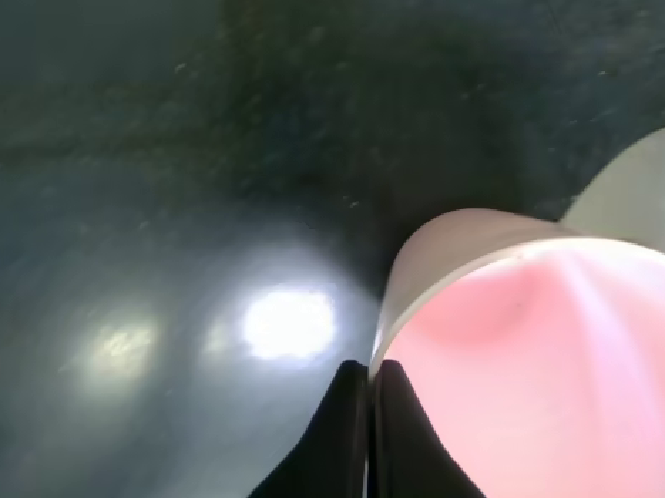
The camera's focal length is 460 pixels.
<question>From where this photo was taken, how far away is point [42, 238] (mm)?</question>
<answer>148 millimetres</answer>
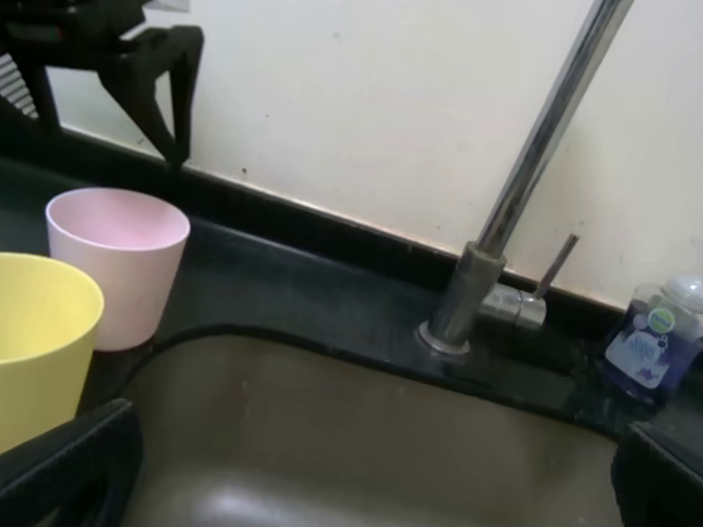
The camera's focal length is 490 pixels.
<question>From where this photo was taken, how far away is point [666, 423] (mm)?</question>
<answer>418 millimetres</answer>
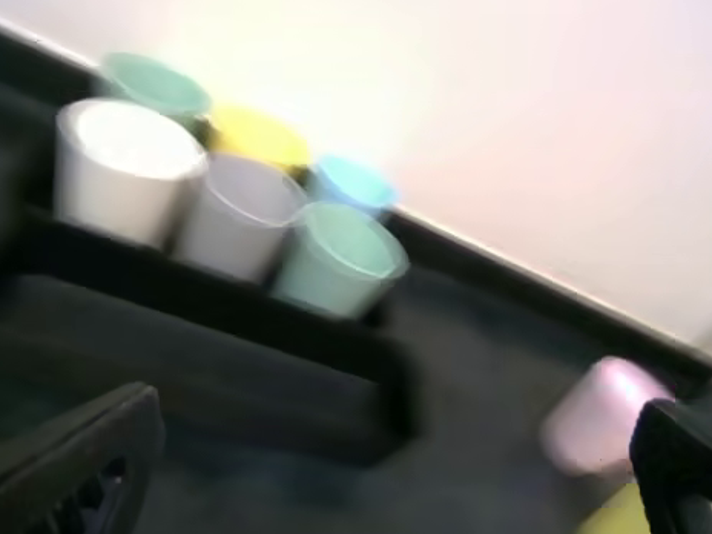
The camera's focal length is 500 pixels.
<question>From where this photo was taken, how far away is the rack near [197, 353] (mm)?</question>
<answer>333 millimetres</answer>
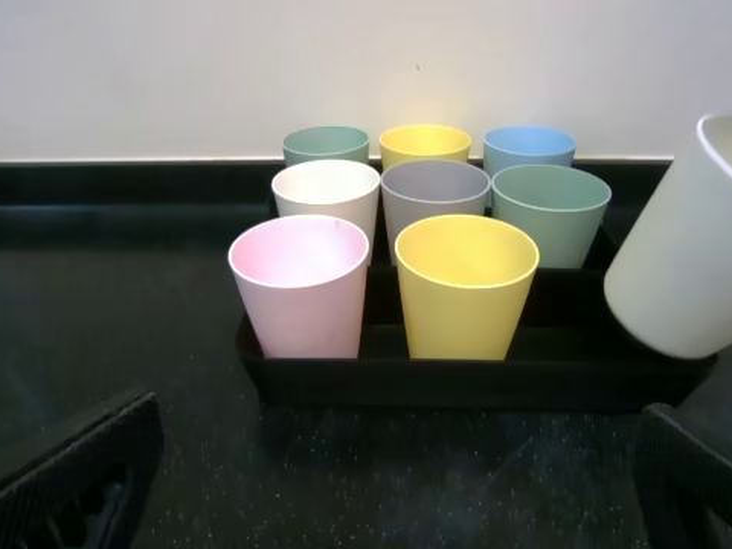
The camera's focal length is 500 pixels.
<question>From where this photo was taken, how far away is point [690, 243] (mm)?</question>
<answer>194 millimetres</answer>
